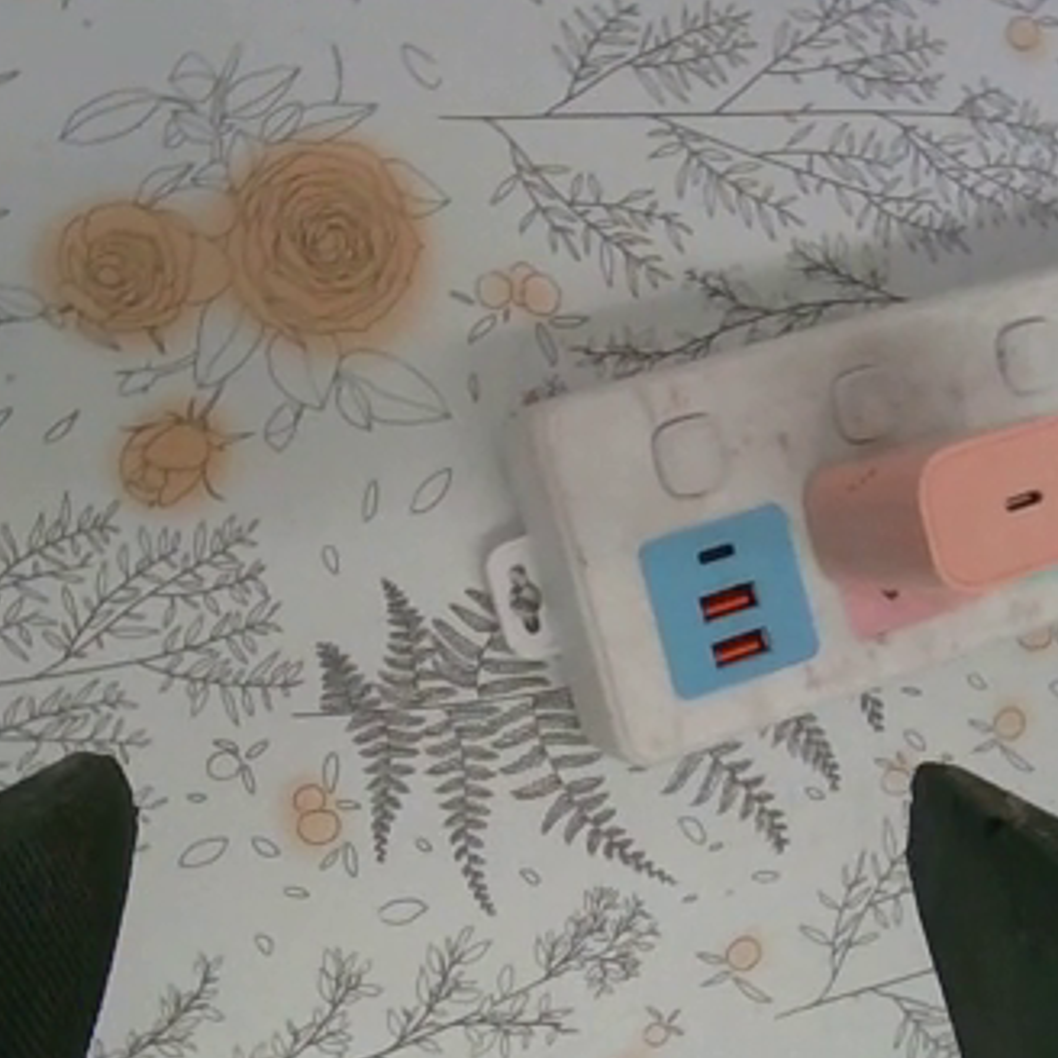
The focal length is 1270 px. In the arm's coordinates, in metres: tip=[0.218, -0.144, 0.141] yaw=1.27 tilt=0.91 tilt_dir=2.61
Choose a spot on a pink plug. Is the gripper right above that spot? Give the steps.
Pink plug: pixel (969, 511)
Where the gripper would land: (351, 719)
Offset right in the picture ≈ 0.102 m
Offset up in the picture ≈ 0.040 m
Picture right, in the arm's axes = (cos(yaw), sin(yaw)) = (cos(1.27), sin(1.27)) = (0.296, 0.955)
Picture up, in the arm's axes = (-sin(yaw), cos(yaw)) = (-0.955, 0.296)
Move = offset right · picture right + offset up · picture up = 0.102 · (0.296, 0.955) + 0.040 · (-0.955, 0.296) = (-0.008, 0.109) m
Goal = tip + move = (0.218, -0.144) + (-0.008, 0.109) = (0.210, -0.035) m
Length of the move = √((-0.008)² + 0.109²) = 0.109 m
Lined up (within 0.02 m)? 0.109 ≥ 0.02, so no
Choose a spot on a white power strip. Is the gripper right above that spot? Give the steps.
White power strip: pixel (598, 540)
Where the gripper would land: (351, 719)
Offset right in the picture ≈ 0.045 m
Offset up in the picture ≈ 0.037 m
Picture right, in the arm's axes = (cos(yaw), sin(yaw)) = (cos(1.27), sin(1.27)) = (0.296, 0.955)
Picture up, in the arm's axes = (-sin(yaw), cos(yaw)) = (-0.955, 0.296)
Move = offset right · picture right + offset up · picture up = 0.045 · (0.296, 0.955) + 0.037 · (-0.955, 0.296) = (-0.022, 0.054) m
Goal = tip + move = (0.218, -0.144) + (-0.022, 0.054) = (0.196, -0.090) m
Length of the move = √((-0.022)² + 0.054²) = 0.058 m
Lined up (within 0.02 m)? 0.058 ≥ 0.02, so no
